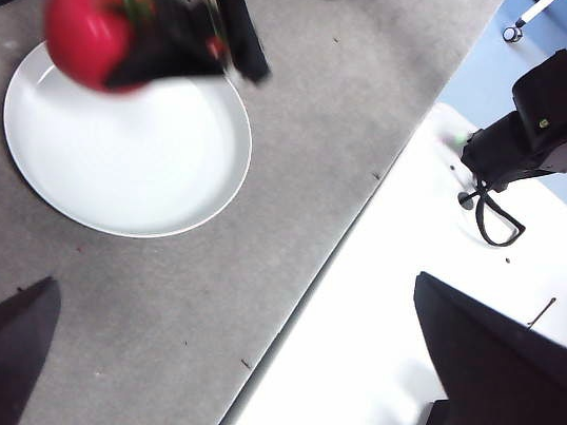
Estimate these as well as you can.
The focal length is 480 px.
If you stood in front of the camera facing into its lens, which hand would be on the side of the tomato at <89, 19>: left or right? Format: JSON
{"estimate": "right"}
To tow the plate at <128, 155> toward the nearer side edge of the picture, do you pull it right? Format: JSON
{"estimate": "no"}
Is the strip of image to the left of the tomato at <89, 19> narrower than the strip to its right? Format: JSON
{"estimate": "yes"}
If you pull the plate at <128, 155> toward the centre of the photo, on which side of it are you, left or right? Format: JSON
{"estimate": "right"}
